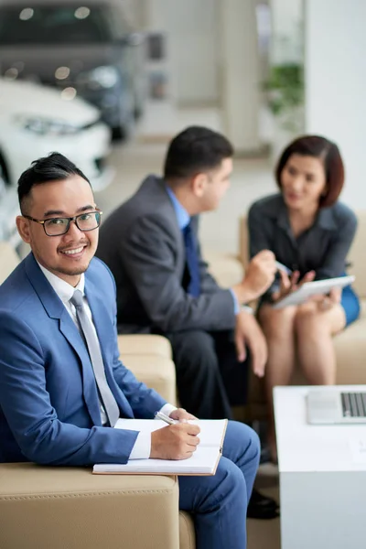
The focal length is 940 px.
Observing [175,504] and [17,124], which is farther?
[17,124]

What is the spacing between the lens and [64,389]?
86.5 inches

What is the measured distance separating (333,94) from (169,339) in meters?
2.41

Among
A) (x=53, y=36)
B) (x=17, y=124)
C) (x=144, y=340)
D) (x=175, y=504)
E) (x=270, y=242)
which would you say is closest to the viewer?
(x=175, y=504)

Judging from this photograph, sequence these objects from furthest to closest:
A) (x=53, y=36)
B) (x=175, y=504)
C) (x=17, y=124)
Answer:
(x=53, y=36) > (x=17, y=124) > (x=175, y=504)

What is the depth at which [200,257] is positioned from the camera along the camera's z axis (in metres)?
3.68

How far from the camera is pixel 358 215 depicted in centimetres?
400

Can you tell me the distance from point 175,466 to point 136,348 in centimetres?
97

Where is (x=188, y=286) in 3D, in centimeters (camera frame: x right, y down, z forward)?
(2, 5, 352)

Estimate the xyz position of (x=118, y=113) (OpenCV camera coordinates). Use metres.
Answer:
(-0.62, -1.55, 9.12)

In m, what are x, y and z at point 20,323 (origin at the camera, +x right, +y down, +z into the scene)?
(-0.36, 0.11, 2.08)

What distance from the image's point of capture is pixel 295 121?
27.0 feet

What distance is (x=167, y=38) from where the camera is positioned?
15.3m

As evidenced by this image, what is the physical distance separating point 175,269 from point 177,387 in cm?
41

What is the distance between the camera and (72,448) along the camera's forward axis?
7.04 ft

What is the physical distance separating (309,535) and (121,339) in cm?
100

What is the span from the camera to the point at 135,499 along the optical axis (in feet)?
6.84

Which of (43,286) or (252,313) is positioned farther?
(252,313)

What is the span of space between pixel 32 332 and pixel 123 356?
94cm

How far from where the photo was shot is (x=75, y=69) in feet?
29.3

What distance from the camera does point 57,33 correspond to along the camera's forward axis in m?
9.45

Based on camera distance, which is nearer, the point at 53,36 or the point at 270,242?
the point at 270,242

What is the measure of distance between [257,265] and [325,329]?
0.34 meters
